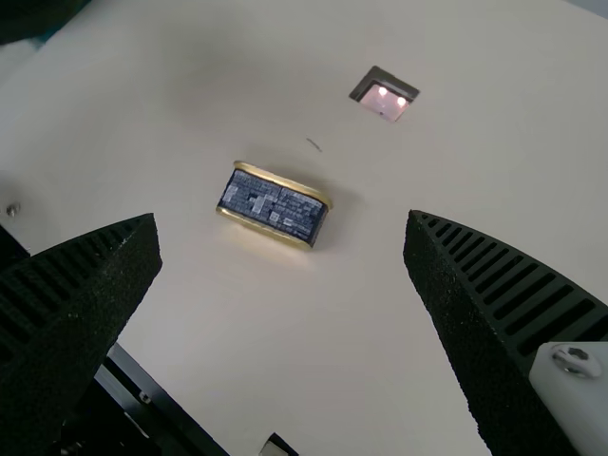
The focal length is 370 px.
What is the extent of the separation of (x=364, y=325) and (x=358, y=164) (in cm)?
16.5

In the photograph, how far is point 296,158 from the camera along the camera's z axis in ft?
1.32

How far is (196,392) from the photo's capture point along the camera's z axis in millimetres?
345

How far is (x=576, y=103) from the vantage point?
395mm

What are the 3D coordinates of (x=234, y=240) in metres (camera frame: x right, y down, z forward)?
(-0.072, 0.013, 0.383)

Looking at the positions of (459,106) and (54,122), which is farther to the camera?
(54,122)

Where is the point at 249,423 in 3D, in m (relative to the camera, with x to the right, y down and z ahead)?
(-0.050, 0.176, 0.334)

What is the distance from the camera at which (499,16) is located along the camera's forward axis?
43.5 cm

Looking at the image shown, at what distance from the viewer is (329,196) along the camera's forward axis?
38.9cm

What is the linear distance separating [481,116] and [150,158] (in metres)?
0.37

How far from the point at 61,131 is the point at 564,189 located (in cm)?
55.9

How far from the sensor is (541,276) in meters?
0.08

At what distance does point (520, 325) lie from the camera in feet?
0.23

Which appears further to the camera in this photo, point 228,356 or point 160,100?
point 160,100

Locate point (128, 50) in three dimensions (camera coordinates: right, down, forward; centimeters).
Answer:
(-22.1, -22.2, 46.4)

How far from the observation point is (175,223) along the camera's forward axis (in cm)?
39.3

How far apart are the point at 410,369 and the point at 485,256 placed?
0.922ft

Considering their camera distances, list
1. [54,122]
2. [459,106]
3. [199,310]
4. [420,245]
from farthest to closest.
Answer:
1. [54,122]
2. [459,106]
3. [199,310]
4. [420,245]

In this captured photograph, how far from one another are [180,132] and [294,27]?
191mm

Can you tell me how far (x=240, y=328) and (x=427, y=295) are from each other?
282mm

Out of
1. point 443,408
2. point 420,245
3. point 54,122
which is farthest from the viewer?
point 54,122

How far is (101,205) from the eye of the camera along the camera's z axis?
406 mm
